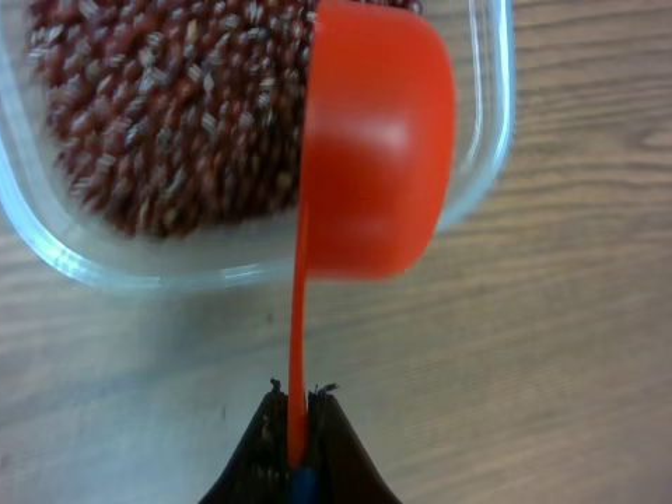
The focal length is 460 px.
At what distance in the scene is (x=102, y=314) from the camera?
19.8 cm

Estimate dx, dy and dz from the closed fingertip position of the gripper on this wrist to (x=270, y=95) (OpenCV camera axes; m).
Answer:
(-0.019, -0.092, 0.070)

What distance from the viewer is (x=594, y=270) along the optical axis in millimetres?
276

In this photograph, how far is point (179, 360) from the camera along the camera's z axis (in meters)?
0.21

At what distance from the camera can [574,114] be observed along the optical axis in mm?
249

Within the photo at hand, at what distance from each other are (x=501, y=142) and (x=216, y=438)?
211mm

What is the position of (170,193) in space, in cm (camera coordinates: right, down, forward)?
(-5.7, -2.0, 15.3)

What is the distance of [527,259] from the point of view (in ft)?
0.85

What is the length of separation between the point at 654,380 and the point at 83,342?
0.34 m

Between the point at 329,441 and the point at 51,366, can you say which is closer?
the point at 329,441

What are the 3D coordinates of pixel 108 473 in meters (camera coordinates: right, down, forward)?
(-0.110, 0.108, 0.213)

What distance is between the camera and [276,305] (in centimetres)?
22.2

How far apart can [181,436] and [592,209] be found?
0.26m

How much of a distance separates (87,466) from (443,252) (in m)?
0.20

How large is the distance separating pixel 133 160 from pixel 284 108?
0.06m

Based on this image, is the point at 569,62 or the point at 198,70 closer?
the point at 198,70

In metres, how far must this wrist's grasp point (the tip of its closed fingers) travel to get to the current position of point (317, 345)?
0.14

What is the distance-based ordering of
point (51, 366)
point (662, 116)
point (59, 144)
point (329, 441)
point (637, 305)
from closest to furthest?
point (329, 441)
point (59, 144)
point (51, 366)
point (662, 116)
point (637, 305)

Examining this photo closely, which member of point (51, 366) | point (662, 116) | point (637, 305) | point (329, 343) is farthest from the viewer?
point (637, 305)

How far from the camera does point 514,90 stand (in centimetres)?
23.5

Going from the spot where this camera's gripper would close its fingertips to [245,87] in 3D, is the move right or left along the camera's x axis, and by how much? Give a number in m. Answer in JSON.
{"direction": "left", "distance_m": 0.027}

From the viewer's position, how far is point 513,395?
0.909 ft

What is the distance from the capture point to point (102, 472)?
8.36 inches

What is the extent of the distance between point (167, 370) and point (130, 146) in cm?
11.4

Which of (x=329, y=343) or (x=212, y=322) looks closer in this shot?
(x=212, y=322)

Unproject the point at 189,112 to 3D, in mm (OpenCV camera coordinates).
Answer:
(-51, -48, 154)

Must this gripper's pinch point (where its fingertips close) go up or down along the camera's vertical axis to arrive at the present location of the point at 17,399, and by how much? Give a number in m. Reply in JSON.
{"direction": "down", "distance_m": 0.032}
